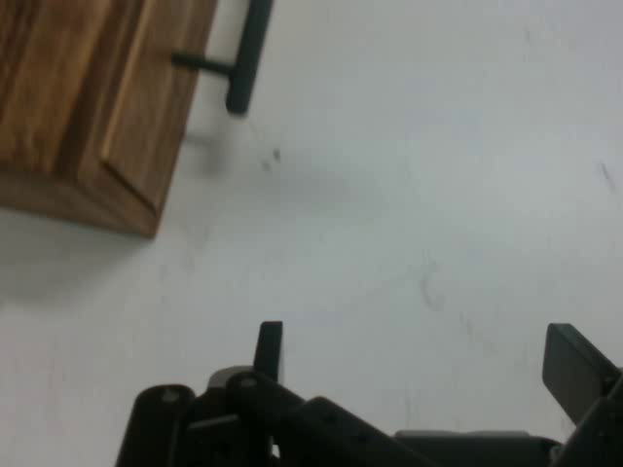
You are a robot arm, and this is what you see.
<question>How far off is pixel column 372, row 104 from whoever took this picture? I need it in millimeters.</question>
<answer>457 millimetres.</answer>
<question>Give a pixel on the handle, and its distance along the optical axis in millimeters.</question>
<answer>column 245, row 57, 380 millimetres</answer>
